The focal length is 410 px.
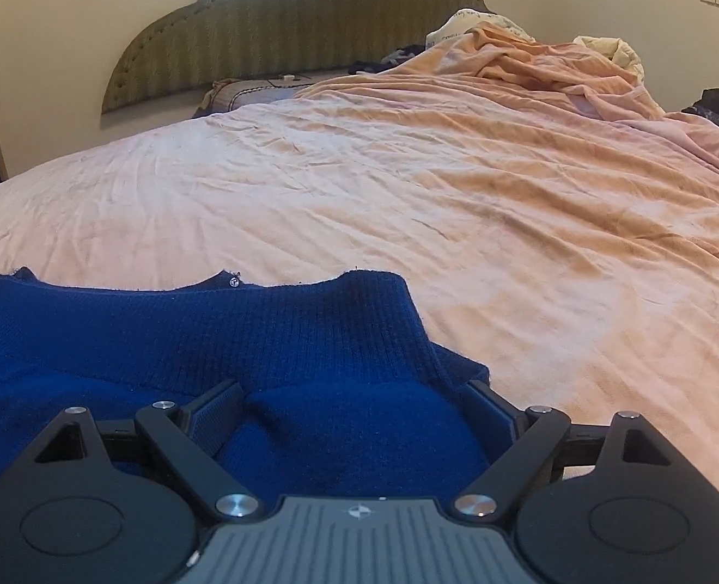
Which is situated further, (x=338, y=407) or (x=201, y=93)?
(x=201, y=93)

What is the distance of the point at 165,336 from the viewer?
5.92 inches

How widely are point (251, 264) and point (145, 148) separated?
38.6cm

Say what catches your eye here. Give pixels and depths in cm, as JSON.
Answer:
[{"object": "wrinkled pink sheet", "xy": [471, 211], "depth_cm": 28.9}]

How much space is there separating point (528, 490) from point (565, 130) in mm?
570

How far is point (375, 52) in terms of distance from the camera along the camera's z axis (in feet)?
5.039

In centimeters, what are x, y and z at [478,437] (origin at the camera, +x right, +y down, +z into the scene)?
(3.4, 4.2, 10.7)

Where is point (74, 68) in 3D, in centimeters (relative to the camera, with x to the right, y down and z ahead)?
(-98.7, -77.7, 98.2)

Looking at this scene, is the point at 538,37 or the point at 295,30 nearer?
the point at 295,30

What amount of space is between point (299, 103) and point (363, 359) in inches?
24.72

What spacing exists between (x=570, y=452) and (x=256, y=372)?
4.00 inches

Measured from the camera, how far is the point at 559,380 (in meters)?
0.151

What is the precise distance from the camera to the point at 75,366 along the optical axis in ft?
0.454

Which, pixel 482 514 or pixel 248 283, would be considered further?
pixel 248 283

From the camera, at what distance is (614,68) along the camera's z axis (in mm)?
638

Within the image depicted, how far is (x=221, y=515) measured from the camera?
0.180 feet

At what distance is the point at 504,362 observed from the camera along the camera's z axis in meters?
0.168

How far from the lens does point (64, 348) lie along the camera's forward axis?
5.69 inches
